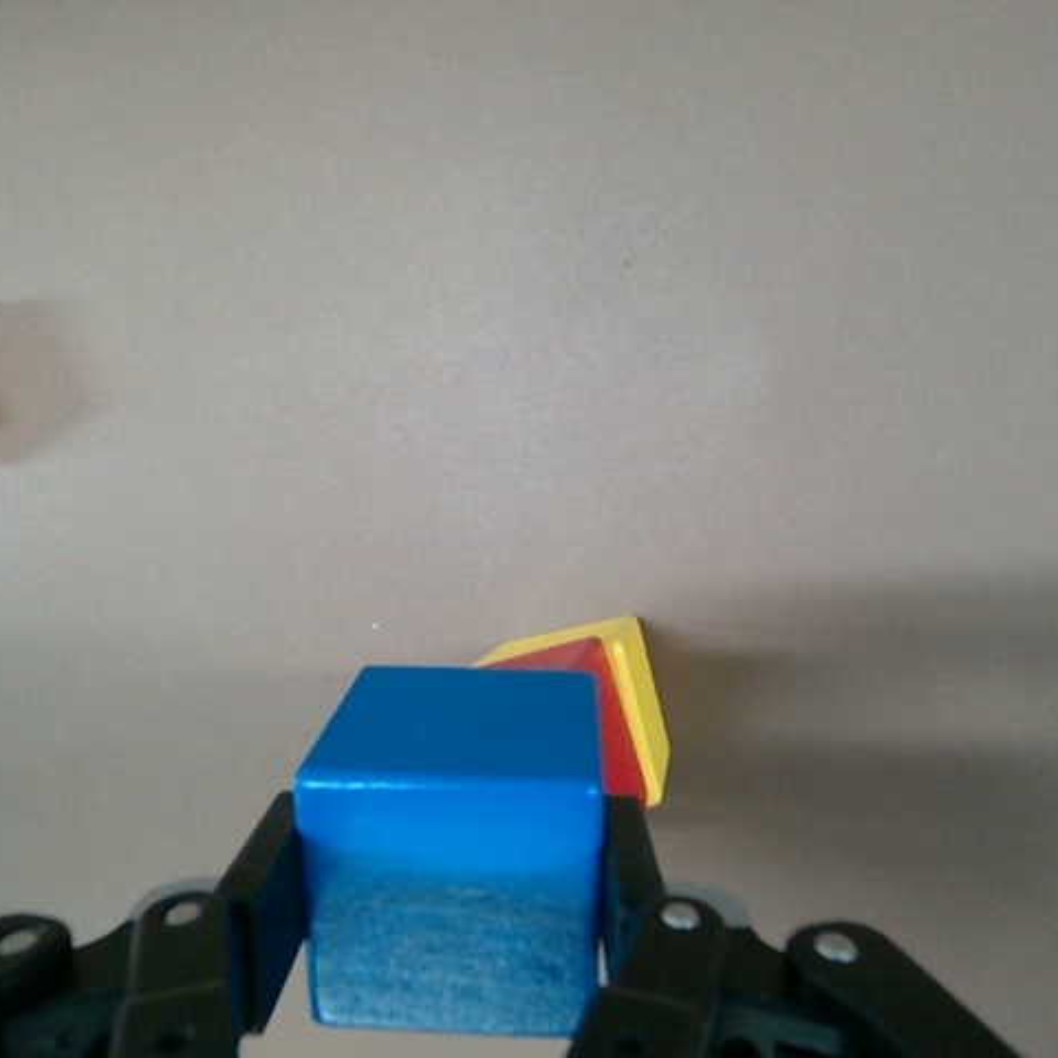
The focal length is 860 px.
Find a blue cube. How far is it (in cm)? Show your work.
Pixel: (452, 878)
Opposite edges: (303, 848), (603, 855)
Span in pixels = sqrt((603 - 303)^2 + (855 - 848)^2) = 300 px
Real span: about 4.8 cm
Depth = focal length * real span / span in pixels = 860 * 4.8 / 300 = 13.8 cm
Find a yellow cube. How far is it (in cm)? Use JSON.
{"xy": [644, 686], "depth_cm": 26.6}
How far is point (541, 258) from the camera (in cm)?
29.0
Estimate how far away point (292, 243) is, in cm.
31.1
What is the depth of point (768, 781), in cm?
28.3
